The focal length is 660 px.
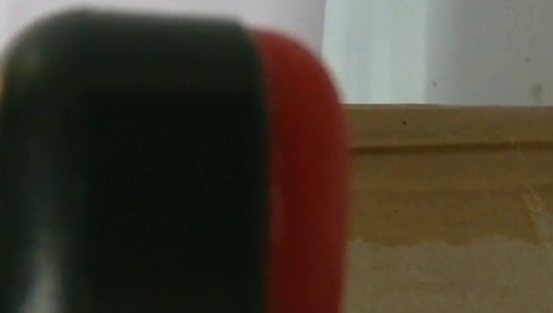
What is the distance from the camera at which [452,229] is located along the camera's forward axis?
0.192m

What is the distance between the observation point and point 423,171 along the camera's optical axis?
193mm

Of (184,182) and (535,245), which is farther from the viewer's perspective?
(535,245)

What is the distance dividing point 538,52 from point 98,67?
0.381 meters

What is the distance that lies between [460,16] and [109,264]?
0.481 meters

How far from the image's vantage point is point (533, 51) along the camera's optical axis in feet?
1.302

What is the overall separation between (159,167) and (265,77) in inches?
0.43

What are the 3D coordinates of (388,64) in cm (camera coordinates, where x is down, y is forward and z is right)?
(-8.4, 63.0, 9.8)

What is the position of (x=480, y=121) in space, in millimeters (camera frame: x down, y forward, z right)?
(-10, 201, 56)

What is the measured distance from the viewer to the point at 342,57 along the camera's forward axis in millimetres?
792

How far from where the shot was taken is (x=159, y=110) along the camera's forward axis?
46 millimetres

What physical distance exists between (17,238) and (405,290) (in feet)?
0.506

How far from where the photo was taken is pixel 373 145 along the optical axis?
0.192m

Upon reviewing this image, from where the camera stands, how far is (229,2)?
95.6cm

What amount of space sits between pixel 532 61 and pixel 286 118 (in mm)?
375

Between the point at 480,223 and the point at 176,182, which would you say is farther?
the point at 480,223

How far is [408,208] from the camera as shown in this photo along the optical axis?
19.0cm

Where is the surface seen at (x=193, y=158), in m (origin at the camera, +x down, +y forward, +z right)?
(0.000, 0.046, -0.006)

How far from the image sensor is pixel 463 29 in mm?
487

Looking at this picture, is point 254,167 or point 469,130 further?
point 469,130
